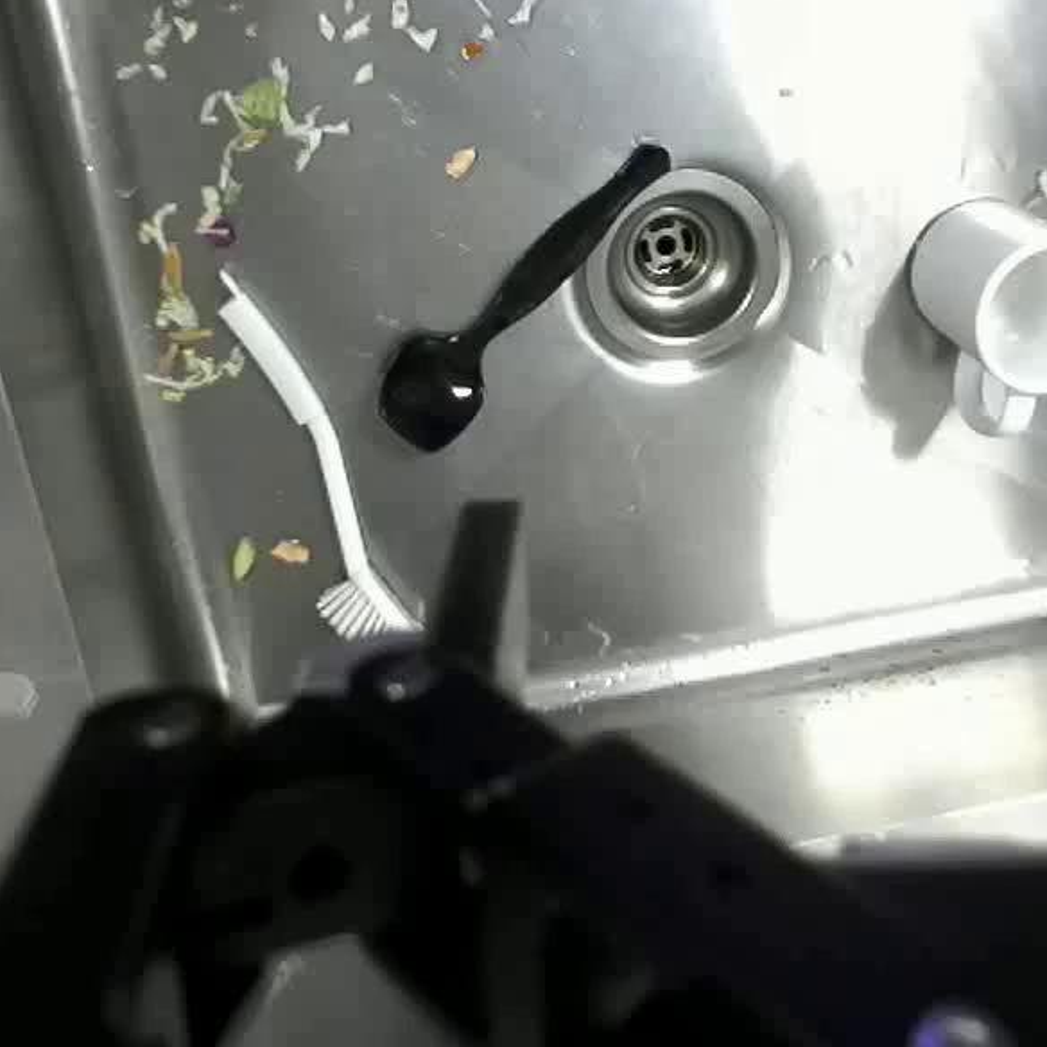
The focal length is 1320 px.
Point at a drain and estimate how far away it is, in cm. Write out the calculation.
Position in the image: (683, 278)
Edges: (613, 350), (760, 203)
Span in the image = √((760 − 613)² + (350 − 203)²) = 208 px
Real span ≈ 11.9 cm
Depth = focal length × real span ÷ span in the image = 1320 × 11.9 ÷ 208 = 75.5 cm
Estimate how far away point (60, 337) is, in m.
0.63
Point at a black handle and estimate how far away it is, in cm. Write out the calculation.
Position in the image: (556, 251)
Edges: (470, 343), (658, 146)
Span in the image = √((658 − 470)² + (343 − 146)²) = 272 px
Real span ≈ 15.1 cm
Depth = focal length × real span ÷ span in the image = 1320 × 15.1 ÷ 272 = 73.3 cm
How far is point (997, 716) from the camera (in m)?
0.79
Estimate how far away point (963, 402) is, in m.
0.76
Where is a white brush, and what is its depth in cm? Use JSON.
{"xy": [357, 605], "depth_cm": 77.7}
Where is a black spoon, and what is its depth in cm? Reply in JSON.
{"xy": [429, 395], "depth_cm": 71.7}
